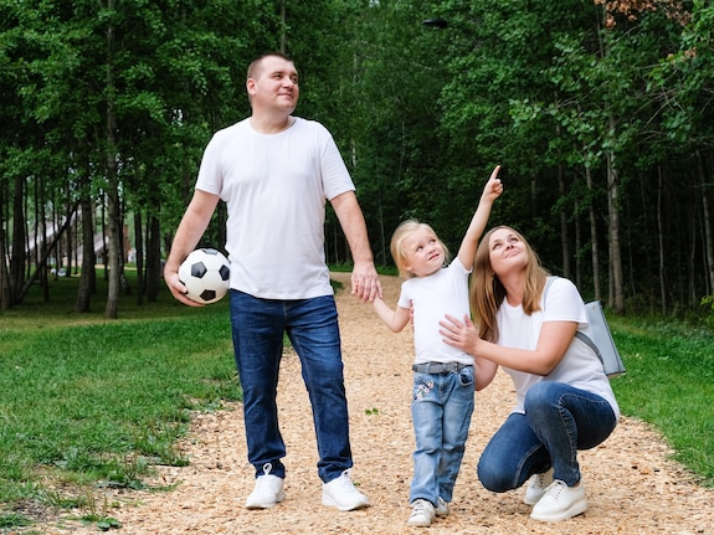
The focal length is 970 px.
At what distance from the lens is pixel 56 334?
16.6 metres

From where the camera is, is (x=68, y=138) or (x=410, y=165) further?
(x=410, y=165)

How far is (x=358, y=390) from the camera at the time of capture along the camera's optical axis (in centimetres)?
1022

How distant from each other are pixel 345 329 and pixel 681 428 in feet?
37.5

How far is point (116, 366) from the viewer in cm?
1124

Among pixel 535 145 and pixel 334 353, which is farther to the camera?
pixel 535 145

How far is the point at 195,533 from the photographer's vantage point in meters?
4.64

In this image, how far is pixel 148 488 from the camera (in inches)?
224

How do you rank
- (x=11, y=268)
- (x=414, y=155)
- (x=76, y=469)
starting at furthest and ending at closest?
(x=414, y=155), (x=11, y=268), (x=76, y=469)

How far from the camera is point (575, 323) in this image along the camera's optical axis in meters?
4.62

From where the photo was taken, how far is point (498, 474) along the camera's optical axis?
4.69 metres

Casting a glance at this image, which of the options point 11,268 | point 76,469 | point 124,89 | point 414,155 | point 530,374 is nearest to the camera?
point 530,374

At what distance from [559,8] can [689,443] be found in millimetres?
14580

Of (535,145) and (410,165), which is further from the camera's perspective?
(410,165)

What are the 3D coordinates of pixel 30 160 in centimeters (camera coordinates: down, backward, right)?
(-226, -2061, -692)

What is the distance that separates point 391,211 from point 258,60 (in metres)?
46.0

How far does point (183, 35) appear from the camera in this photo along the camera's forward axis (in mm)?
20453

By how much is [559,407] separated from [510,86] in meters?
16.7

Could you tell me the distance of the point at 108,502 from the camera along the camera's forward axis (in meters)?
5.30

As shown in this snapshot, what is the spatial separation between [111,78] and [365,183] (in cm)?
2789

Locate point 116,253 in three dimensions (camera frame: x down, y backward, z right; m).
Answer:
(-0.31, -22.12, -5.49)

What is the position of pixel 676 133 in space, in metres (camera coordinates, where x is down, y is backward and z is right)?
(-2.02, -14.58, 4.81)

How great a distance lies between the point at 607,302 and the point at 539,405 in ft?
70.1
